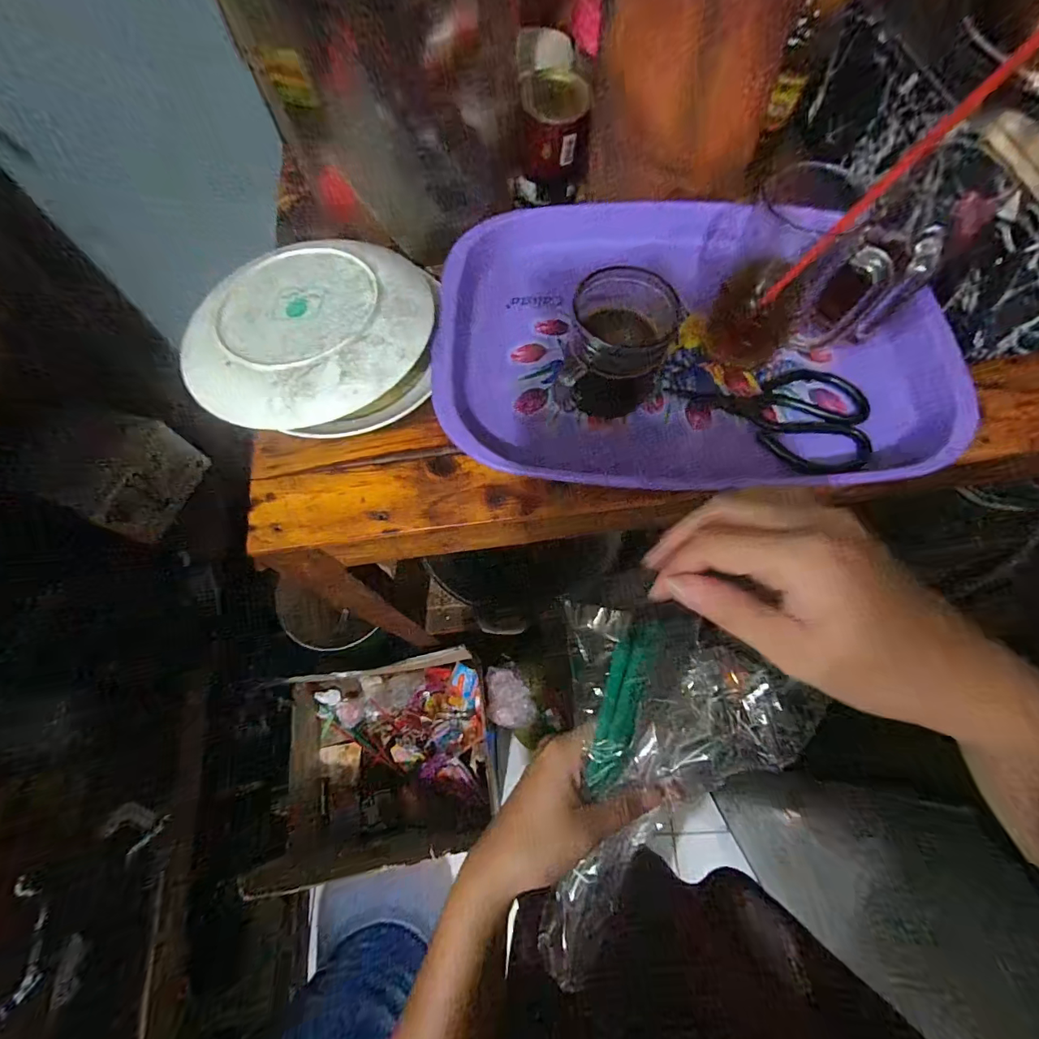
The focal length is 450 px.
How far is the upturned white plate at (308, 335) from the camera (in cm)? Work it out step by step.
Edges: (181, 339), (431, 338)
True span ≈ 18.9 cm
Span in the image = √((431 − 181)² + (339 − 338)²) = 250 px
Distance from the camera = focal length × true span ÷ span in the image = 450 × 18.9 ÷ 250 = 34.0 cm
